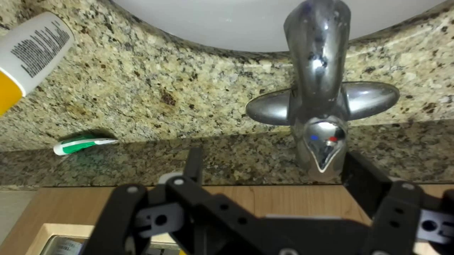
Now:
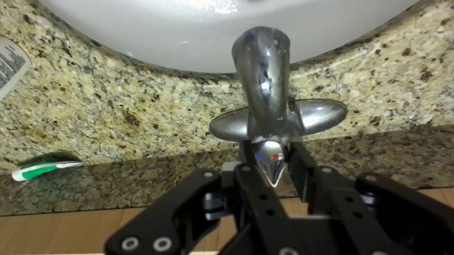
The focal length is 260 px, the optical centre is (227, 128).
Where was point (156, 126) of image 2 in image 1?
[192, 106]
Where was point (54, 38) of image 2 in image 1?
[98, 13]
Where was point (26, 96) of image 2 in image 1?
[68, 73]
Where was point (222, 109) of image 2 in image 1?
[261, 91]
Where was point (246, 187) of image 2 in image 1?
on the gripper
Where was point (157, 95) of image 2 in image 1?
[195, 74]
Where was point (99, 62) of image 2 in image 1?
[139, 39]
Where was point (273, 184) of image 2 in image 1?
[322, 169]
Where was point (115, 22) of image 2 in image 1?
out of view
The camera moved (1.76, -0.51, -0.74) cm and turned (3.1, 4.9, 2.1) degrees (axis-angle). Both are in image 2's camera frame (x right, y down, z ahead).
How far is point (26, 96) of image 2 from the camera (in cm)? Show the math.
In image 1: (68, 73)
Lens distortion: small
Without the rotation = (68, 73) rotated by (-3.1, -4.9, -2.1) degrees = (36, 91)
Disparity in x = 36 - 26 = 10 px
Pixels from centre = 36 - 227 = -191 px
Depth = (focal length * move right - pixels from centre * move ahead) / disparity = (260 * 1.76 - (-191) * (-0.74)) / 10 = (457.6 - 141.34) / 10 = 316.26 / 10 = 31.6 cm
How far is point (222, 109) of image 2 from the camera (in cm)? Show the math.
In image 1: (261, 91)
Lens distortion: small
Without the rotation = (261, 91) rotated by (-3.1, -4.9, -2.1) degrees = (237, 105)
Disparity in x = 237 - 222 = 15 px
Pixels from centre = 237 - 227 = 10 px
Depth = (focal length * move right - pixels from centre * move ahead) / disparity = (260 * 1.76 - 10 * (-0.74)) / 15 = (457.6 - (-7.4)) / 15 = 465 / 15 = 31.0 cm
